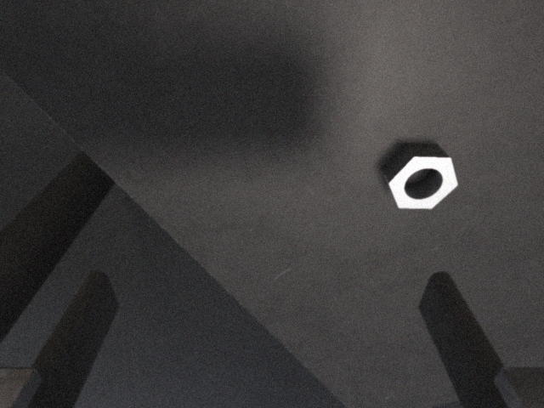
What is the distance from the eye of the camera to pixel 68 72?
164 millimetres

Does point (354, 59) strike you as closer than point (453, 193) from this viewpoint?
Yes

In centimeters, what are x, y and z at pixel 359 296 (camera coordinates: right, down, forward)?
(6.9, 7.2, 26.1)

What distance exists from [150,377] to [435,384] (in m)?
1.58

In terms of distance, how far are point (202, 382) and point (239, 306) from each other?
613 millimetres

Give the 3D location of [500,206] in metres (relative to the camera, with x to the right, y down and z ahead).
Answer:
(0.143, 0.001, 0.210)

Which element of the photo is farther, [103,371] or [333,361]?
[103,371]

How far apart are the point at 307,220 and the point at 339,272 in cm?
5.5

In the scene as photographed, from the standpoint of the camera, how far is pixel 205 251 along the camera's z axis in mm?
234

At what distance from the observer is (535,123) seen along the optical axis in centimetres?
17.8

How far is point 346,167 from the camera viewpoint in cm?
19.4

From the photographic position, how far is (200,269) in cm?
115.0

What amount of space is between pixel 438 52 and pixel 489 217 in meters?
0.12

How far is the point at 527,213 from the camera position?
213mm

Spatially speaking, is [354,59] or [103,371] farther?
[103,371]

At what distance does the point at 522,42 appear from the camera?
155 millimetres

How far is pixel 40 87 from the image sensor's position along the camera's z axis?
0.17m
